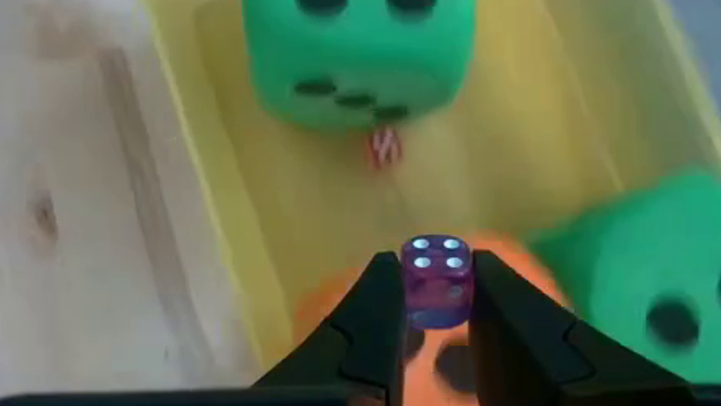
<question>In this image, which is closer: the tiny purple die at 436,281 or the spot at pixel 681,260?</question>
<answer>The tiny purple die at 436,281 is closer.</answer>
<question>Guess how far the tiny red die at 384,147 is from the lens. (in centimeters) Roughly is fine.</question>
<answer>Close to 24cm.</answer>
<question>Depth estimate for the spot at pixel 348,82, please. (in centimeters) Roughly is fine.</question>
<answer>I'd estimate 19cm.</answer>
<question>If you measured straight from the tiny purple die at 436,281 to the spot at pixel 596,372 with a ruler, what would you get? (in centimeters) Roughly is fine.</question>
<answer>Approximately 4cm.</answer>
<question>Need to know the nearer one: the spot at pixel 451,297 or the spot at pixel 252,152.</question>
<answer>I'd say the spot at pixel 451,297.</answer>
